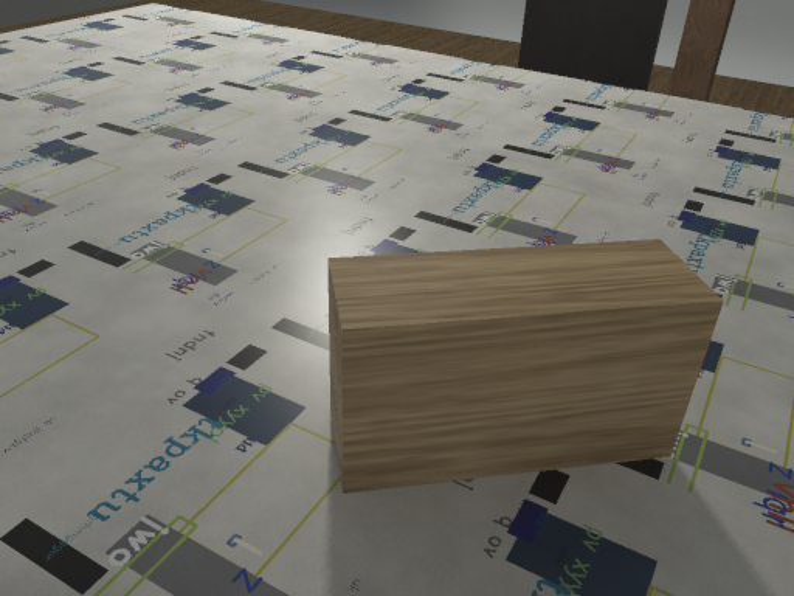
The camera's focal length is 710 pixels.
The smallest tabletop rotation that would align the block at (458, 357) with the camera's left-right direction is 10°.
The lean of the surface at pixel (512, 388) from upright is 0°.
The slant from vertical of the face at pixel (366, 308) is 90°.
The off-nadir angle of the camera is 57°.
